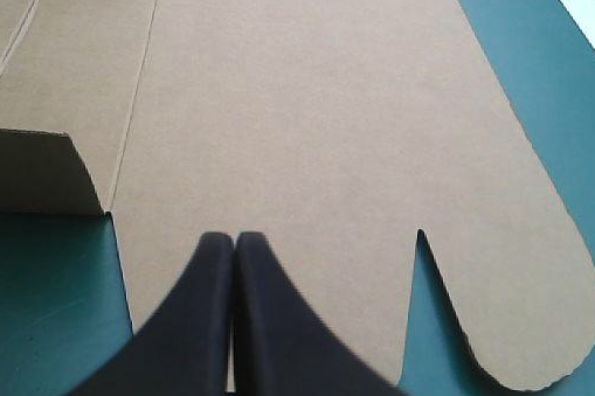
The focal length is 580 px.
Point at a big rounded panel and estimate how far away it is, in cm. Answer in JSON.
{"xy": [345, 102], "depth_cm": 42.9}
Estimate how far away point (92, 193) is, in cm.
31.0
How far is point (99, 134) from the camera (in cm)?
37.7
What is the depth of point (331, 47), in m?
0.477
